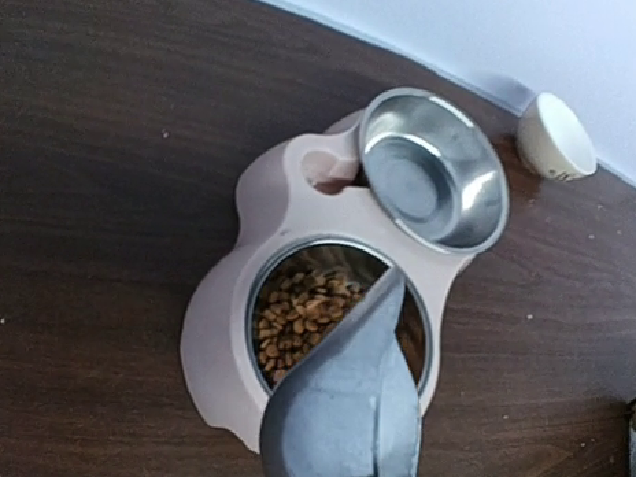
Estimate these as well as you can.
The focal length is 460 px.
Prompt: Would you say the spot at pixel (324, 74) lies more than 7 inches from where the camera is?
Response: yes

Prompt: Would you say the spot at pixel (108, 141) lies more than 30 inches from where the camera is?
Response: no

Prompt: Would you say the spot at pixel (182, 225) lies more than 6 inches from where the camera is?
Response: yes

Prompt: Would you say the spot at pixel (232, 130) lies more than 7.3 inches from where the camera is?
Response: yes

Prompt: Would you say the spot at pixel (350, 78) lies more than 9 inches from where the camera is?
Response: yes

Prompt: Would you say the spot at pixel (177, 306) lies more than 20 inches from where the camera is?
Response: no

